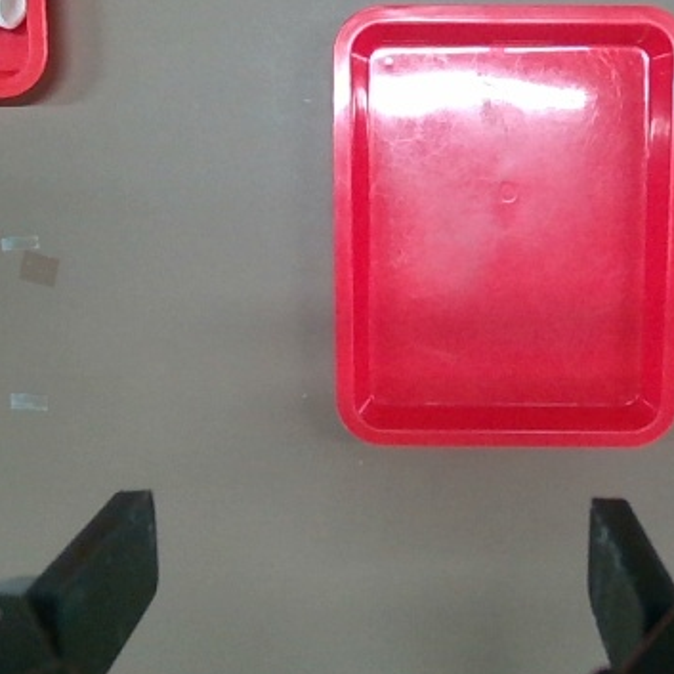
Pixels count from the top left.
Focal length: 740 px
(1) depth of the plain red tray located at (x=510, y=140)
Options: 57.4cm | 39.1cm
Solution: 57.4cm
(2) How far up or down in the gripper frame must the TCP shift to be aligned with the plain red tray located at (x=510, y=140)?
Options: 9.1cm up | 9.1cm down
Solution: 9.1cm up
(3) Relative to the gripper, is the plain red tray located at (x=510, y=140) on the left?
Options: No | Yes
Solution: No
